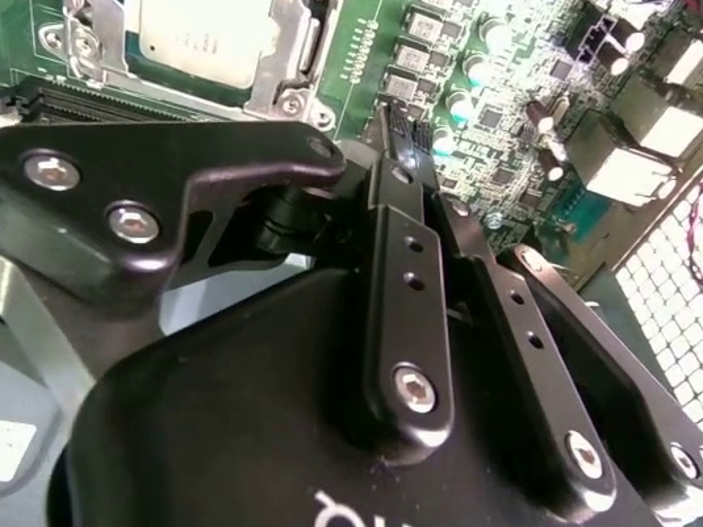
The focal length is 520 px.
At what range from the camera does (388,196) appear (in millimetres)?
118

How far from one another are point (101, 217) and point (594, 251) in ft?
0.605

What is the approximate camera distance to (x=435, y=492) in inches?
2.66

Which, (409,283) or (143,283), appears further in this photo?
(409,283)

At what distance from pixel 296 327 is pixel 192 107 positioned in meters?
0.137

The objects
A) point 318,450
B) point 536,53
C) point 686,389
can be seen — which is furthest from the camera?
point 536,53

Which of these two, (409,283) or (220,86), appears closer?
(409,283)

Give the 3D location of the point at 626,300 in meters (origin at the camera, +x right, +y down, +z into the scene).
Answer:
(0.097, 0.013, 0.183)

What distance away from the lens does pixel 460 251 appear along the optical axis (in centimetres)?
11.7

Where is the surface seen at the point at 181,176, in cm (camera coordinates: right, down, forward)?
(-2.9, -1.5, 8.8)

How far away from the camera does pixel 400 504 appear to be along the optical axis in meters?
0.064

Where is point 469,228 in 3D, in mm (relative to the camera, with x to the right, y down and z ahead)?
(30, -9, 133)

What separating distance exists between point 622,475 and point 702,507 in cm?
1.7

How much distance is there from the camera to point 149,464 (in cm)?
5.4

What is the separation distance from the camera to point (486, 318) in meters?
0.099

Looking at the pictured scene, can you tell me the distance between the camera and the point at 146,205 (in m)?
0.079

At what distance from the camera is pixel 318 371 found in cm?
7.5

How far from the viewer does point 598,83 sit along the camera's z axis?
181 mm

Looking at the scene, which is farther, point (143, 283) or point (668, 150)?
point (668, 150)

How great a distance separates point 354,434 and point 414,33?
0.449 ft

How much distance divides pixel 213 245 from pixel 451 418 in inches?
2.28

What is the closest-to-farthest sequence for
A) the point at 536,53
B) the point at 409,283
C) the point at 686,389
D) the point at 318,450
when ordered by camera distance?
the point at 318,450, the point at 409,283, the point at 686,389, the point at 536,53

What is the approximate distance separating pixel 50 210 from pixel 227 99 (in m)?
0.127
